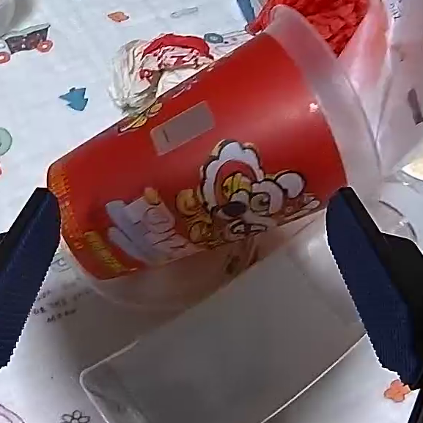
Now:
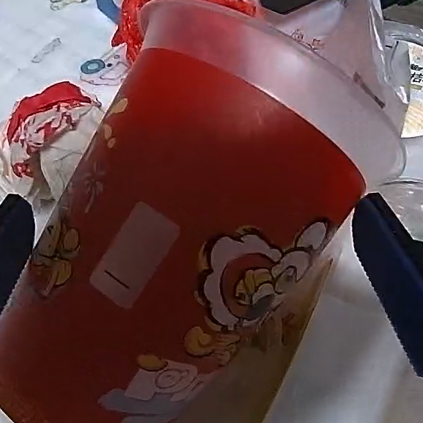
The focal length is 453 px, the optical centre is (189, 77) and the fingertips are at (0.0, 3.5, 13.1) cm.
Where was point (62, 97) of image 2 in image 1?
[197, 46]
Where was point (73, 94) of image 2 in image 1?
[204, 47]
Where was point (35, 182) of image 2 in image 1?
[146, 88]
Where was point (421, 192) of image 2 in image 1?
[395, 219]
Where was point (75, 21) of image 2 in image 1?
[215, 1]
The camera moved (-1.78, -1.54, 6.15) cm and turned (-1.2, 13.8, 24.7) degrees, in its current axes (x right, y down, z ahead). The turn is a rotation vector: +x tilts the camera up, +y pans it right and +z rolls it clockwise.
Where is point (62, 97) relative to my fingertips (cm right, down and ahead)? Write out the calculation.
In image 1: (197, 46)
Lens distortion: small
Without the rotation = (197, 46) rotated by (1.2, -13.8, -24.7) degrees = (73, 59)
Parallax in y = 59 − 97 = -38 px
Pixels from centre = 59 − 77 = -18 px
Depth = (focal length × move down − pixels from centre × move ahead) ÷ parallax = (453 × (-1.54) − (-18) × 6.15) ÷ (-38) = (-697.62 − (-110.7)) ÷ (-38) = -586.92 ÷ (-38) = 15.4 cm
Right of the camera ≈ -4.5 cm
Down from the camera ≈ 0.7 cm
Offset = (right, down, depth) − fingertips = (-4.5, 0.7, 15.4) − (0.0, 3.5, 13.1) = (-4.5, -2.8, 2.3) cm
Between the fingers? no
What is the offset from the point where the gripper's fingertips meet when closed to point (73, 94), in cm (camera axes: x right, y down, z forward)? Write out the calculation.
In image 1: (204, 47)
Lens distortion: small
Without the rotation = (204, 47) rotated by (1.2, -13.8, -24.7) degrees = (80, 57)
Parallax in y = 57 − 94 = -37 px
Pixels from centre = 57 − 77 = -20 px
Depth = (focal length × move down − pixels from centre × move ahead) ÷ parallax = (453 × (-1.54) − (-20) × 6.15) ÷ (-37) = (-697.62 − (-123)) ÷ (-37) = -574.62 ÷ (-37) = 15.5 cm
Right of the camera = (x − centre x) × depth ÷ focal length = (73 − 189) × 15.5 ÷ 453 = -4.0 cm
Down from the camera = (y − centre y) × depth ÷ focal length = (94 − 77) × 15.5 ÷ 453 = 0.6 cm
Offset = (right, down, depth) − fingertips = (-4.0, 0.6, 15.5) − (0.0, 3.5, 13.1) = (-4.0, -2.9, 2.4) cm
Between the fingers? no
